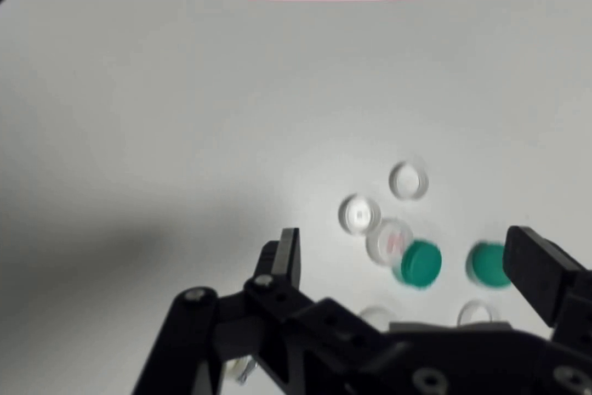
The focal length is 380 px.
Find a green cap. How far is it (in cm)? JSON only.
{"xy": [421, 261], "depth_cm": 31.3}
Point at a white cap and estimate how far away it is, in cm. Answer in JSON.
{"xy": [390, 239], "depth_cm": 31.2}
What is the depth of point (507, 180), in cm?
37.3
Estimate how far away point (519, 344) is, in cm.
8.3
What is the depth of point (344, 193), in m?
0.308
